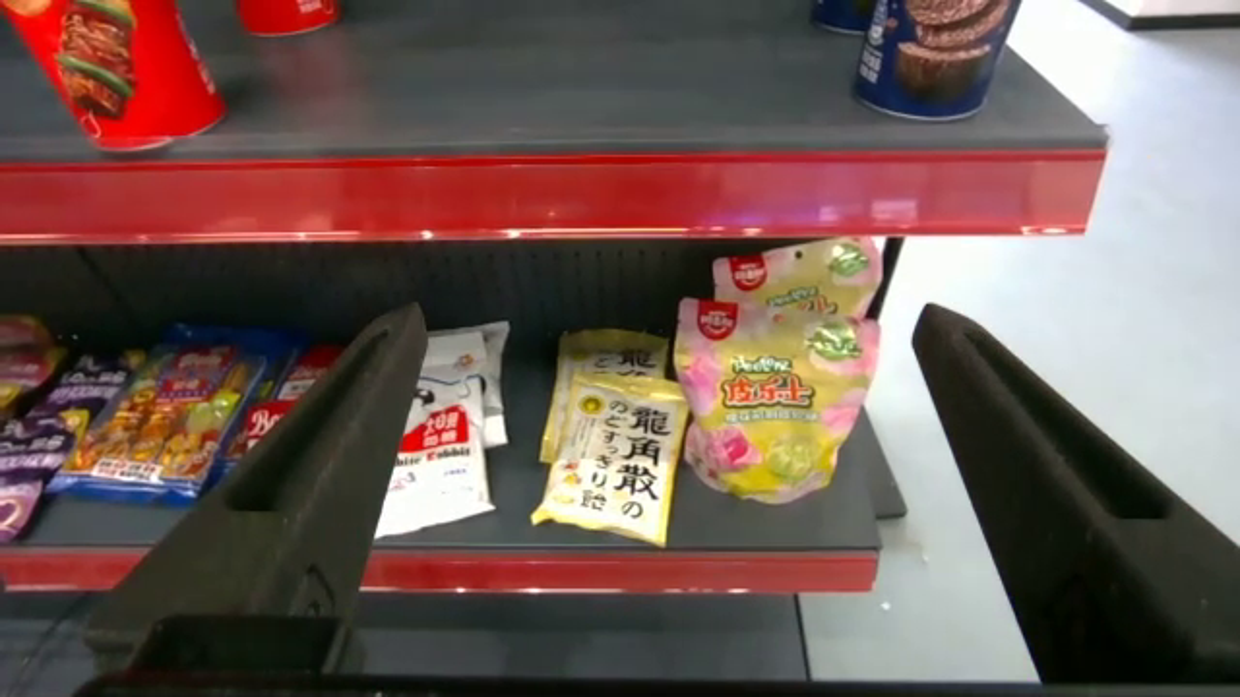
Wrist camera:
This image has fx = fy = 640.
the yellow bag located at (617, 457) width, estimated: 12.1 centimeters
